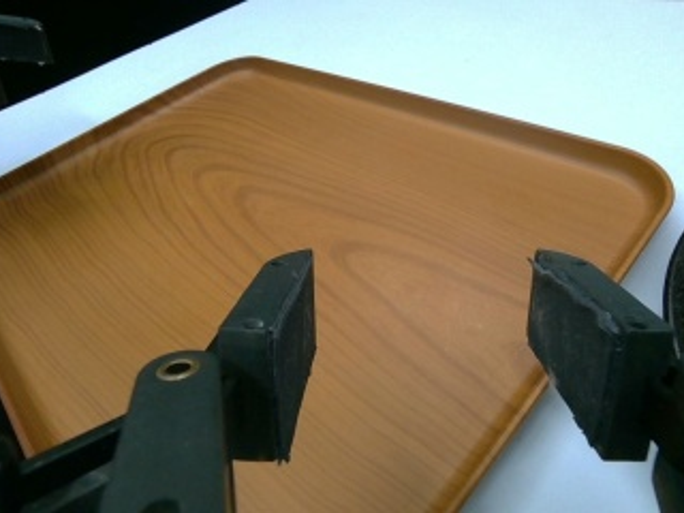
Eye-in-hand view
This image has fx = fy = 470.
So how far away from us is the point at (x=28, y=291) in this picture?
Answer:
Approximately 27.1 cm
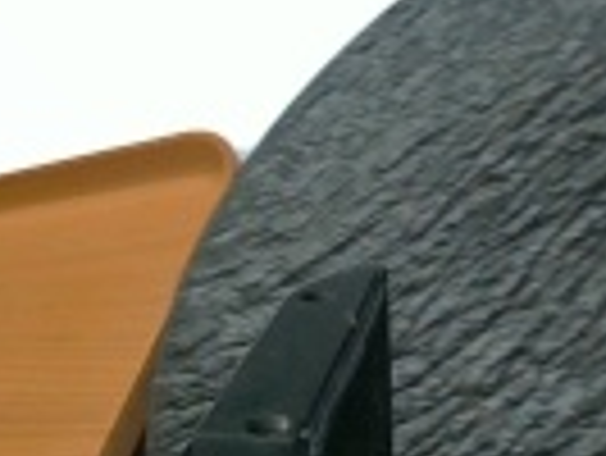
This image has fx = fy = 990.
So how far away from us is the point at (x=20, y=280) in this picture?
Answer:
Approximately 33.8 cm
